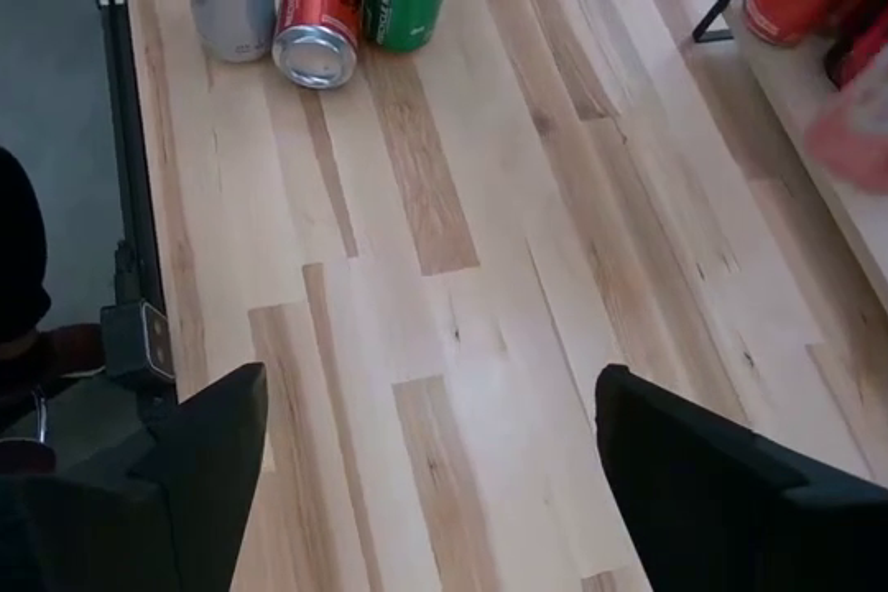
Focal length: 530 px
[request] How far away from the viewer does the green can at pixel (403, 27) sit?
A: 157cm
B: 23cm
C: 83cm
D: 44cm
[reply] D
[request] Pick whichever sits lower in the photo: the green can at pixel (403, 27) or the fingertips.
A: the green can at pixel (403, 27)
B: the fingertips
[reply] B
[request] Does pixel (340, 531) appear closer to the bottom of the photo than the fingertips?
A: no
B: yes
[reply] B
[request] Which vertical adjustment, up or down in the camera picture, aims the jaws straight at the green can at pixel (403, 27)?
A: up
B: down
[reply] A
